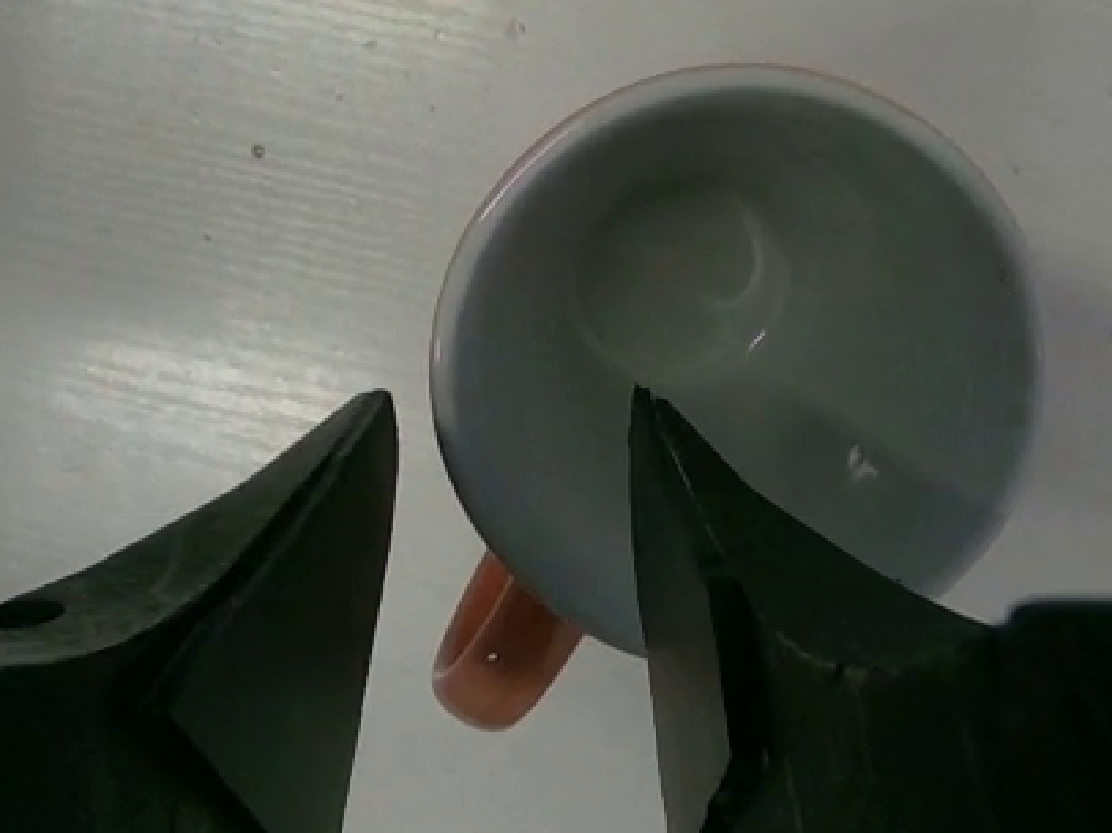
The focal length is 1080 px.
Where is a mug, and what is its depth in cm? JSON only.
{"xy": [752, 241], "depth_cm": 23.5}
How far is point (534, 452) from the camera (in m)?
0.159
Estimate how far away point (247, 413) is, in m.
0.249
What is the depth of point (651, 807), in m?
0.259
